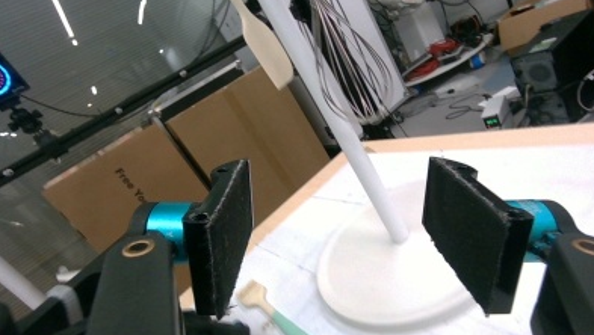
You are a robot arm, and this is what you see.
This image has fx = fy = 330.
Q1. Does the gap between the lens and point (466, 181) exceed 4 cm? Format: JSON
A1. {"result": true}

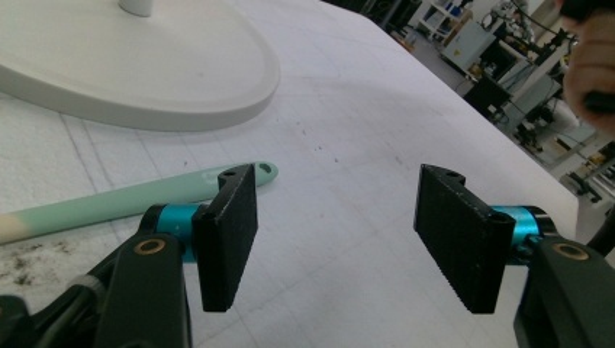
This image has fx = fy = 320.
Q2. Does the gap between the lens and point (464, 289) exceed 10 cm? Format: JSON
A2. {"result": false}

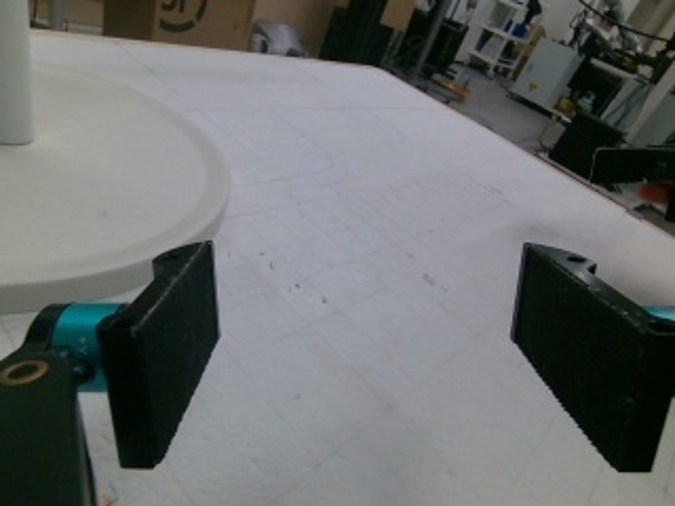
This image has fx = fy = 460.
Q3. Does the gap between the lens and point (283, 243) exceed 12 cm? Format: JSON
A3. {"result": true}

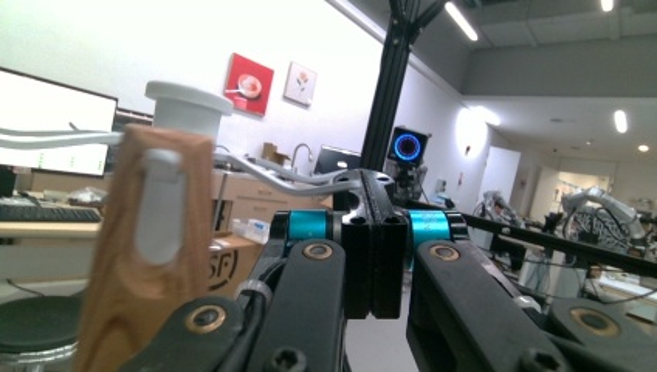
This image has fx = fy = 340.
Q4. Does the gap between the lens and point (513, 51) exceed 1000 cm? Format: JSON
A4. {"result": false}

